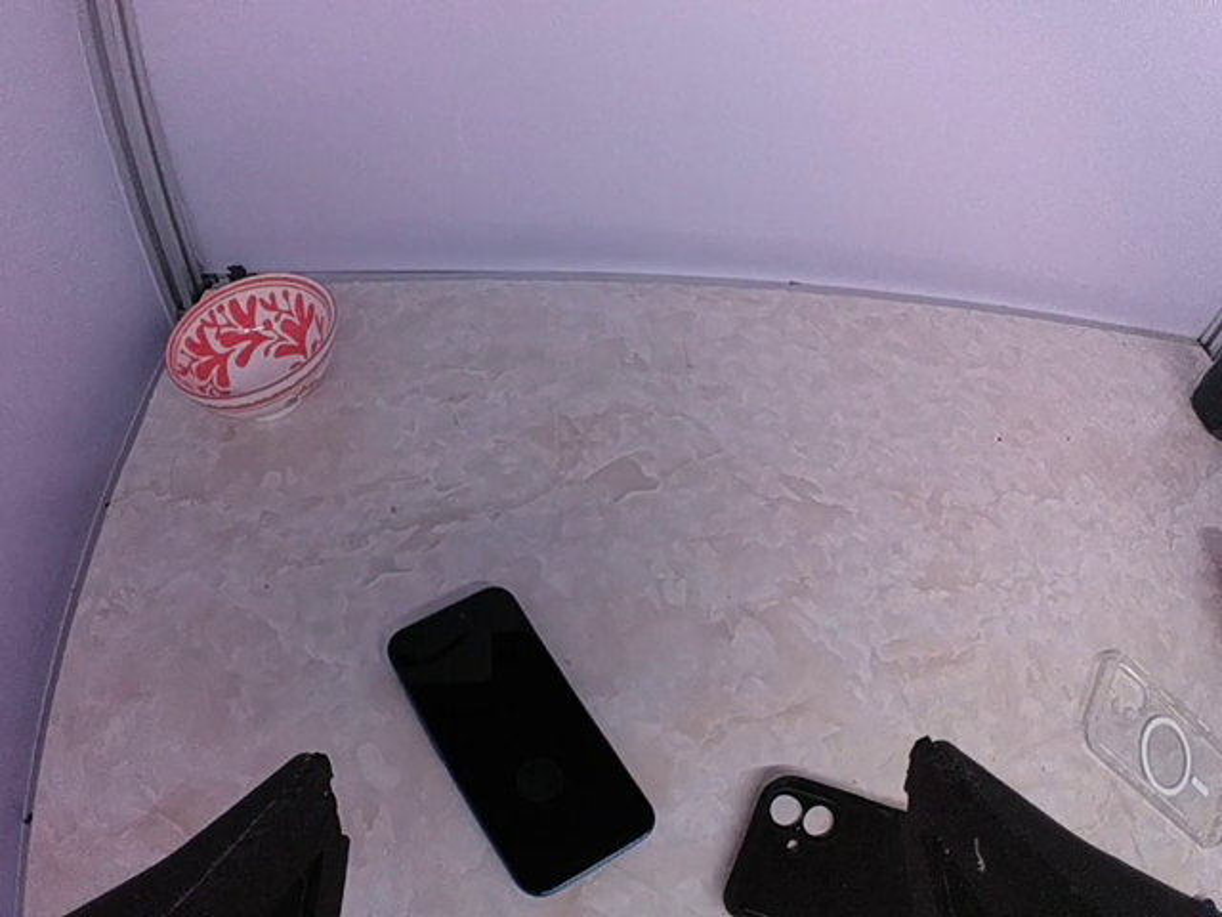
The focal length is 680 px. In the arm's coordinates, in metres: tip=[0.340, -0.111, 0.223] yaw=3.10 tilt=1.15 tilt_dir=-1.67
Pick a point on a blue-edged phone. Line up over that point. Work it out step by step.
Blue-edged phone: at (518, 738)
Spot straight below the gripper: (565, 882)
Offset right in the image ≈ -0.023 m
Offset up in the image ≈ 0.067 m
Image right, in the arm's axes = (cos(yaw), sin(yaw)) = (cos(3.10), sin(3.10)) = (-0.999, 0.042)
Image up, in the arm's axes = (-sin(yaw), cos(yaw)) = (-0.042, -0.999)
Move = offset right * image right + offset up * image up = -0.023 * (-0.999, 0.042) + 0.067 * (-0.042, -0.999) = (0.020, -0.068) m
Goal = tip + move = (0.340, -0.111) + (0.020, -0.068) = (0.360, -0.179) m
Distance to move = sqrt(0.020^2 + (-0.068)^2) = 0.071 m
Lined up before moving (within 0.02 m)? 0.071 >= 0.02, so no
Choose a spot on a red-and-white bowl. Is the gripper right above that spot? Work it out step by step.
Red-and-white bowl: at (251, 344)
Spot straight below the gripper: (565, 882)
Offset right in the image ≈ -0.228 m
Offset up in the image ≈ 0.309 m
Image right, in the arm's axes = (cos(yaw), sin(yaw)) = (cos(3.10), sin(3.10)) = (-0.999, 0.042)
Image up, in the arm's axes = (-sin(yaw), cos(yaw)) = (-0.042, -0.999)
Move = offset right * image right + offset up * image up = -0.228 * (-0.999, 0.042) + 0.309 * (-0.042, -0.999) = (0.215, -0.318) m
Goal = tip + move = (0.340, -0.111) + (0.215, -0.318) = (0.555, -0.429) m
Distance to move = sqrt(0.215^2 + (-0.318)^2) = 0.384 m
Lined up (within 0.02 m)? 0.384 >= 0.02, so no
